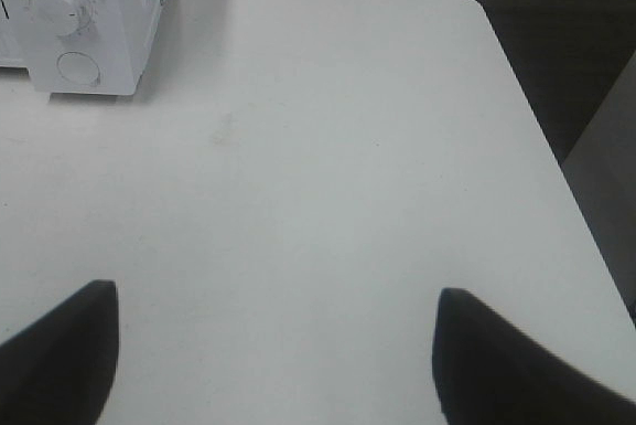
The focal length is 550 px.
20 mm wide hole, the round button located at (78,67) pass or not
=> nope
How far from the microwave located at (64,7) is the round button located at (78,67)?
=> approx. 71 mm
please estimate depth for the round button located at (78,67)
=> approx. 497 mm
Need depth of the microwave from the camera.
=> approx. 436 mm
